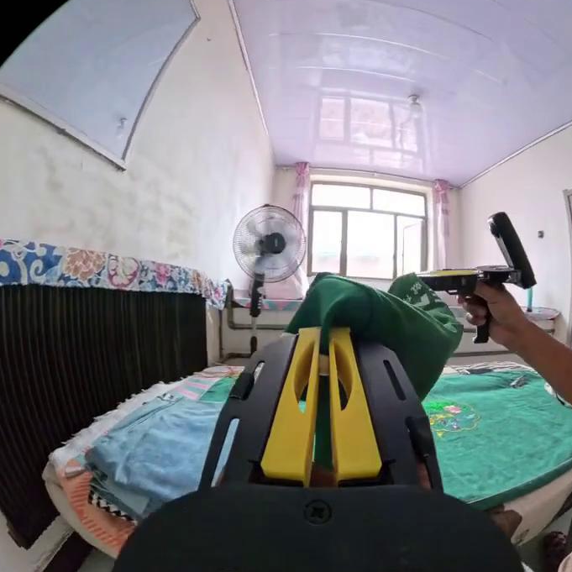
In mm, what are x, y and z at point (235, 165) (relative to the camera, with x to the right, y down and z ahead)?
(-548, -1261, 2331)

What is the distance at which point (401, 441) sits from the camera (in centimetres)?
5.6

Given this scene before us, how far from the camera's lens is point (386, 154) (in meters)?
3.540

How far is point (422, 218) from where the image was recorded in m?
4.159

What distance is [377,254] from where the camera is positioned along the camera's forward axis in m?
4.238

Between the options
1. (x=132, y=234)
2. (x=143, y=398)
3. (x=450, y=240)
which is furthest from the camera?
(x=450, y=240)

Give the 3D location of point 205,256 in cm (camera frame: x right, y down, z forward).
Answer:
(-61.9, -23.6, 179.3)

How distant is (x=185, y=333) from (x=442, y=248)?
4.418 meters

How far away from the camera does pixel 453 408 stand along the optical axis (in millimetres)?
711

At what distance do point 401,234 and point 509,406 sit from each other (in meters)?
4.102

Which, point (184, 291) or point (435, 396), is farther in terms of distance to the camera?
point (184, 291)

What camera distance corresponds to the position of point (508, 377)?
89.1 cm

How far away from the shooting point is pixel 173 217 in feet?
4.483

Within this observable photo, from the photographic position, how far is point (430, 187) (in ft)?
13.096

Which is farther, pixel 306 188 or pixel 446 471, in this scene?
pixel 306 188

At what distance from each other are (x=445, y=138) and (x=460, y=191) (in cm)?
159.1

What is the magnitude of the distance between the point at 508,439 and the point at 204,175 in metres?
2.306

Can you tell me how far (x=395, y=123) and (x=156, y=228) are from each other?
340.2 centimetres

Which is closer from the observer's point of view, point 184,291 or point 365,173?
point 184,291

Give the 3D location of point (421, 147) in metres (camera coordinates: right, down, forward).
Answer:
(2.046, -2.365, 3.132)

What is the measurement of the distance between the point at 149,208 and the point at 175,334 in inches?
26.53

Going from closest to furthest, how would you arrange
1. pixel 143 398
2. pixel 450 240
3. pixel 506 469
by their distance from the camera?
pixel 506 469, pixel 143 398, pixel 450 240

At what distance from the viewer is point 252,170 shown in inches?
113.84
